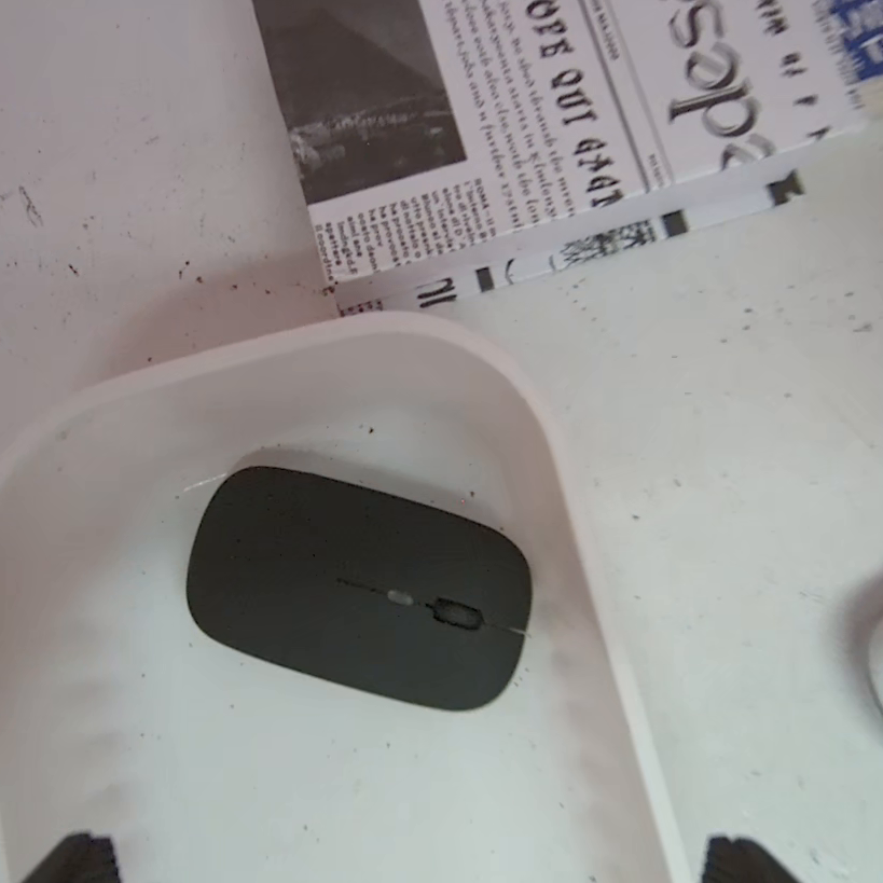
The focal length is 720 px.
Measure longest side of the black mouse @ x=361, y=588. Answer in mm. Best guess, 108 millimeters.
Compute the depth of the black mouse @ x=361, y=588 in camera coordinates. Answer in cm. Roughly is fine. Its depth is about 23 centimeters.
